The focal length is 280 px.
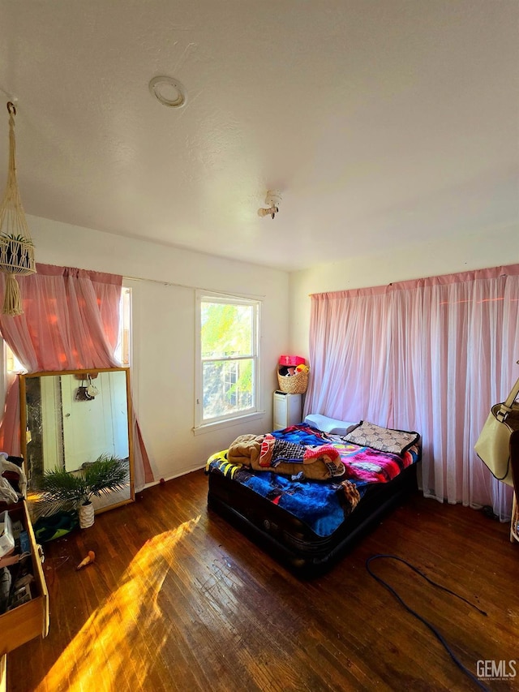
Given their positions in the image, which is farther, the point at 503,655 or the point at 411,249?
the point at 411,249

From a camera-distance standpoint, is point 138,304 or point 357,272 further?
point 357,272

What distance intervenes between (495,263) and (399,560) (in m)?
2.58

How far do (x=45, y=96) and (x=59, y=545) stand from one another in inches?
109

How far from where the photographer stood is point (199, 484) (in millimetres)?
2998

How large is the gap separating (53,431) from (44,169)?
1.94m

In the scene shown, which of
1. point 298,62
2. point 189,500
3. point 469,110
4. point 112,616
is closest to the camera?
point 298,62

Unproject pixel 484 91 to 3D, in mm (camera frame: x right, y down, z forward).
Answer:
(886, -1003, 1094)

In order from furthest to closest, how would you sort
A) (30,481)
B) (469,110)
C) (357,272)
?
(357,272)
(30,481)
(469,110)

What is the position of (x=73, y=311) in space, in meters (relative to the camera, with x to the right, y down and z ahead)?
(-1.61, -0.30, 2.41)

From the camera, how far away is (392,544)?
6.97 ft

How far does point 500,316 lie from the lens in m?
2.43

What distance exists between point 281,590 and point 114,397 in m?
2.06

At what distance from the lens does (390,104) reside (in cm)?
116

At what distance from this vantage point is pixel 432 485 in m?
2.80

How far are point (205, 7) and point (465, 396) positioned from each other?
3.14m

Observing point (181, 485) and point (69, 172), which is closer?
point (69, 172)

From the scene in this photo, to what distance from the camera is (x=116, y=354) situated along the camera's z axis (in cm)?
272

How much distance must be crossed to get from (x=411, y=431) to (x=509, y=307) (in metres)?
1.45

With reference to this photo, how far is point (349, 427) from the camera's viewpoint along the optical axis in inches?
125

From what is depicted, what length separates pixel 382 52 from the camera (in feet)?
3.10

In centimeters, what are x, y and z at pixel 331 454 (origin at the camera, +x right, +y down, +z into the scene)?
(59, 89, 229)

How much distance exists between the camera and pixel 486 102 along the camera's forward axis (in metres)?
1.15
